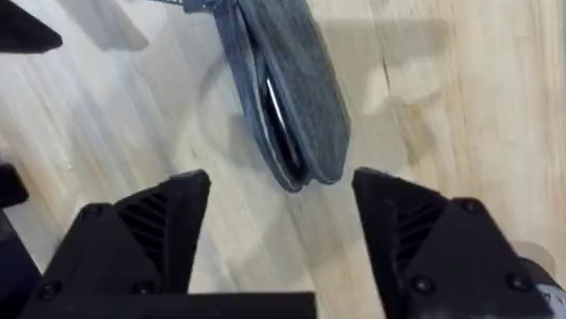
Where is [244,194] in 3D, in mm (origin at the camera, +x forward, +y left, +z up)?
(418, 42, -38)

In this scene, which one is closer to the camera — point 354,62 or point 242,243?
point 354,62

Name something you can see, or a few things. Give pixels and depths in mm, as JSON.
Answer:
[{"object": "bag", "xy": [299, 68], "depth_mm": 294}]

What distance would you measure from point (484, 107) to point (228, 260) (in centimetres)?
31.7

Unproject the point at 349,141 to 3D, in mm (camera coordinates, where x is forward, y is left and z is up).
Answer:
(393, -68, 18)

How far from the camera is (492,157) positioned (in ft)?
1.290

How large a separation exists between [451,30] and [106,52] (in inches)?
12.91

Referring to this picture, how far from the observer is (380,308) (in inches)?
18.20

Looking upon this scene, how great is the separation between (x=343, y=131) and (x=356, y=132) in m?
0.038

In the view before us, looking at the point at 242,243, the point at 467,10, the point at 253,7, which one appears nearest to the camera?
the point at 253,7

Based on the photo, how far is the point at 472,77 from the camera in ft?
1.206

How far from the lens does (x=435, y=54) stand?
14.24 inches

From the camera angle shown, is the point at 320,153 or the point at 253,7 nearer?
the point at 253,7

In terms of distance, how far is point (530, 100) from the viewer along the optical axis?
37.3cm

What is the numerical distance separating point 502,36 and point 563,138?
124mm

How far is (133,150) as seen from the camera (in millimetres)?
405

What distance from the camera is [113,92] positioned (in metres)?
0.384

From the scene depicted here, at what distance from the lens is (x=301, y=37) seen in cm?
31.3
